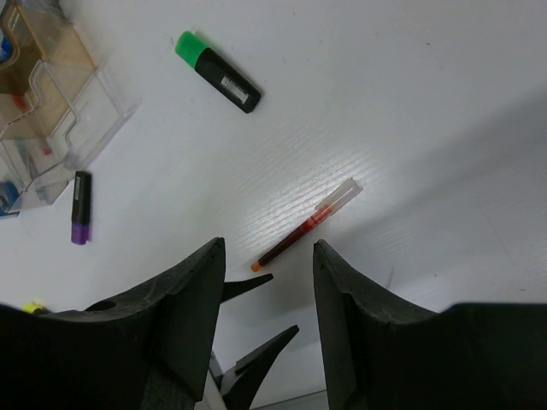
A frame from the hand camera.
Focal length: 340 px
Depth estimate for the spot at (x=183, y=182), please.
0.38 m.

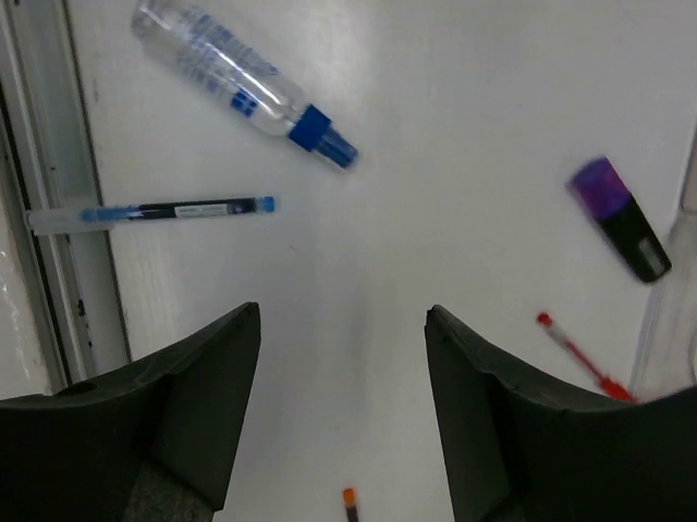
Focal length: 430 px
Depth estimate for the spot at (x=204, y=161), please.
0.25 m.

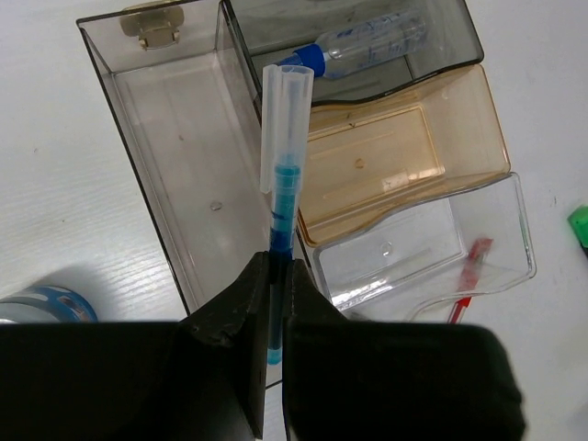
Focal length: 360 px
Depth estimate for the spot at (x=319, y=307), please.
0.09 m.

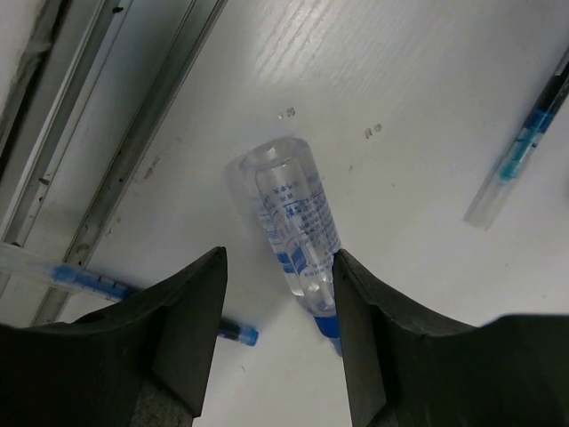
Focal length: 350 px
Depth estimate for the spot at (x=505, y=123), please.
0.17 m.

